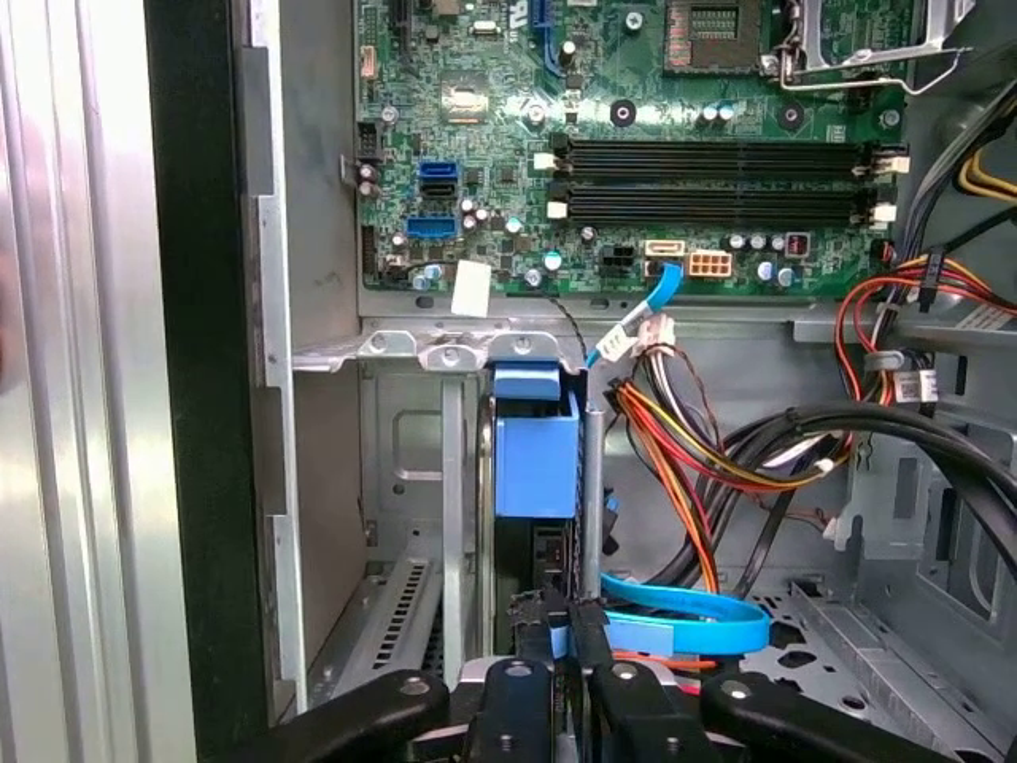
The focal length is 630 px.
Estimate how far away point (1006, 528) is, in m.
0.20
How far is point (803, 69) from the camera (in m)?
0.27
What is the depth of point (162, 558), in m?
0.34
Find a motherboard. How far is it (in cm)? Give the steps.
Pixel: (569, 143)
Opposite edges: (358, 148), (903, 148)
Size in the image = 903 - 358 = 545 px
True size ~ 23.8 cm
Depth = focal length * true size / size in the image = 630 * 23.8 / 545 = 27.5 cm
